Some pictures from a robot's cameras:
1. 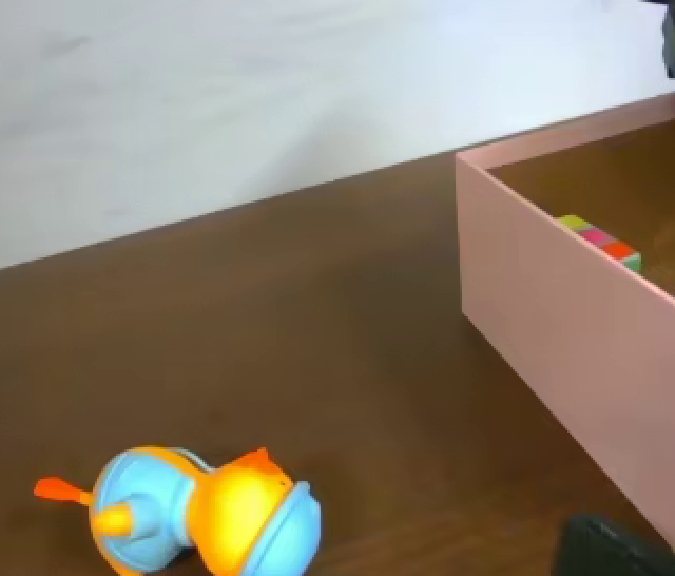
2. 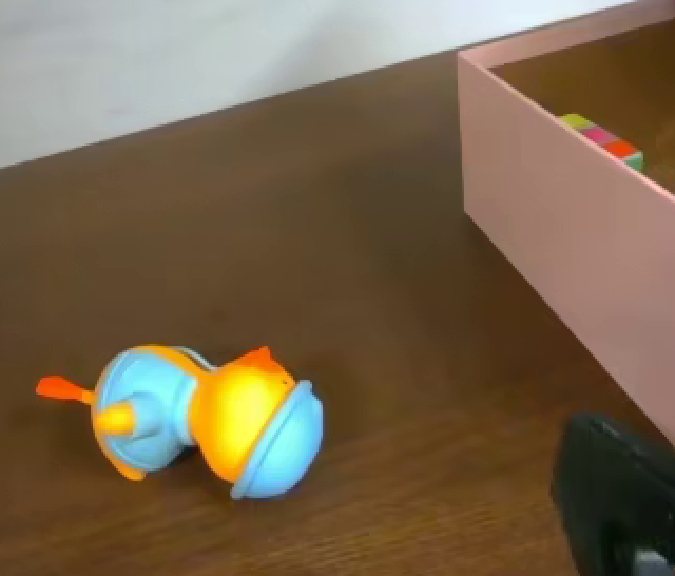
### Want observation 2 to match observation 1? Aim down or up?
up

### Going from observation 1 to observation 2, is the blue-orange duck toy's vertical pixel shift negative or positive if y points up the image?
positive

